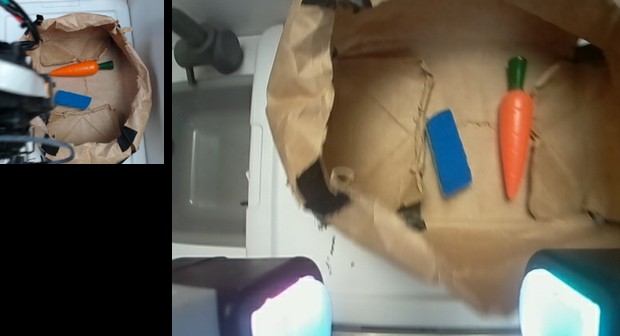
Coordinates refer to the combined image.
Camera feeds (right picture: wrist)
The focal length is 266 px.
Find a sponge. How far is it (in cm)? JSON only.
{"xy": [448, 152], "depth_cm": 23.0}
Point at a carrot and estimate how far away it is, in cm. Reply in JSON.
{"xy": [515, 142], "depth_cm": 23.3}
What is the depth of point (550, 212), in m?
0.24
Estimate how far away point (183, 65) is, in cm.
25.2
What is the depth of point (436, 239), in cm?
23.3
